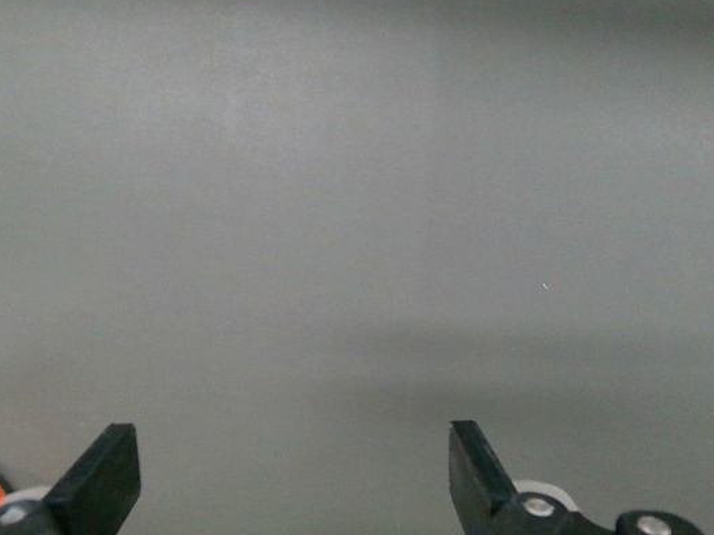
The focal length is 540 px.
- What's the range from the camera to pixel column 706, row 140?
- 579 mm
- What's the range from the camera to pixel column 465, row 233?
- 587 mm
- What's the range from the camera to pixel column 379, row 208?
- 580 mm
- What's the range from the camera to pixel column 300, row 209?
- 578 mm
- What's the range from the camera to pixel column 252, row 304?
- 593 mm
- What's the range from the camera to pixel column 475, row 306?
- 598 mm
